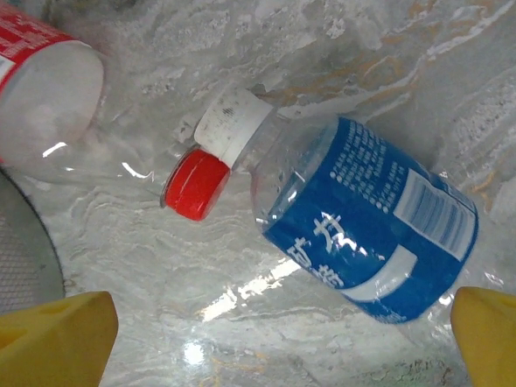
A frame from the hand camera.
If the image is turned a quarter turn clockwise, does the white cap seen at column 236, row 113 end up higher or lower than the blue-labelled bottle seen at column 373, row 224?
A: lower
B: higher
B
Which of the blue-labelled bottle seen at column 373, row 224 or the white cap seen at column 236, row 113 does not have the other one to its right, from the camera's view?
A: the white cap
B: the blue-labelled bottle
B
